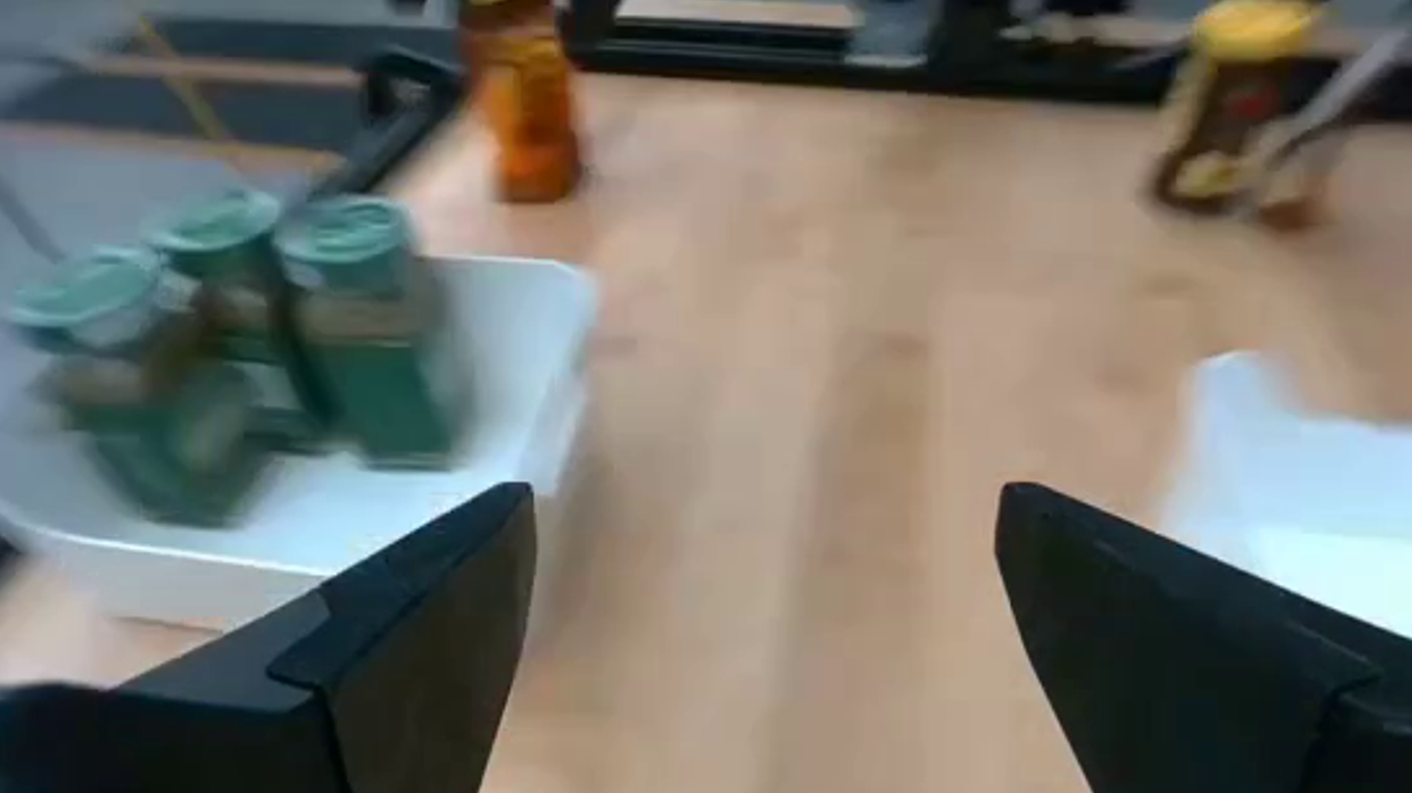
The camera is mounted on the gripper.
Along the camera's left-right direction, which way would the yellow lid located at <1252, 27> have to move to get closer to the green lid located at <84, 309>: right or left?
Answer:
left
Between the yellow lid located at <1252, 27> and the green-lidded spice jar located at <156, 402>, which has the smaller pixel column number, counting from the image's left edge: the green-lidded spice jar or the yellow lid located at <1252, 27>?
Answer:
the green-lidded spice jar
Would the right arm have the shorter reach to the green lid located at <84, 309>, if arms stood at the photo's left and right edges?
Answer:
no
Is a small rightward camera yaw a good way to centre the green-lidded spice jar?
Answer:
no
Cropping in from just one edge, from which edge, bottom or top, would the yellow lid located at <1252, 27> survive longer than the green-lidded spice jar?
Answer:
bottom
